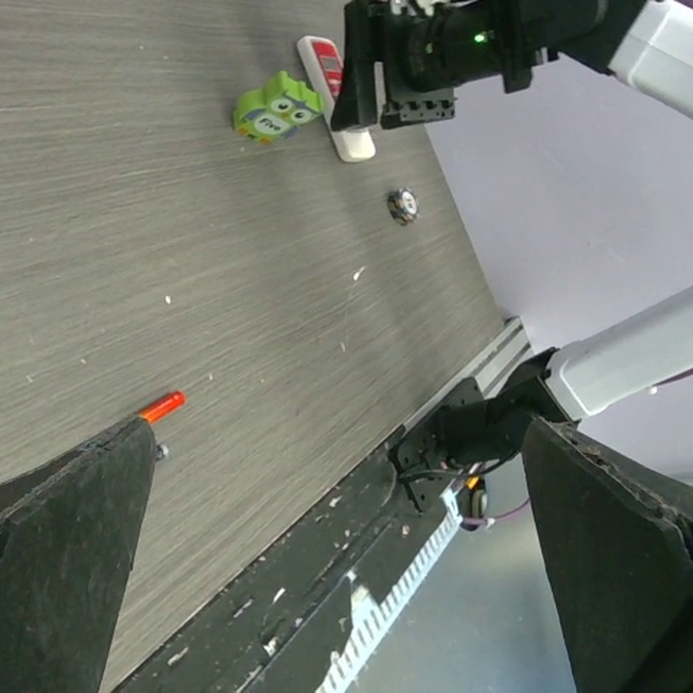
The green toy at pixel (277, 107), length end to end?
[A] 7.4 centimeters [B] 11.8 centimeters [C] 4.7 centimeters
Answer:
[A]
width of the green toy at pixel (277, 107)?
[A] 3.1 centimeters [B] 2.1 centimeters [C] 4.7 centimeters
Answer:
[C]
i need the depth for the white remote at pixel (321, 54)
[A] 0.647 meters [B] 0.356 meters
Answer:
[A]
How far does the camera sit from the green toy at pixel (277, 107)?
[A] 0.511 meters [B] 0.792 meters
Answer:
[A]
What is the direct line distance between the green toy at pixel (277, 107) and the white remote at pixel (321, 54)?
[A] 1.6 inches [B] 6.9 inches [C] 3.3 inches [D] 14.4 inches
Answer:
[B]
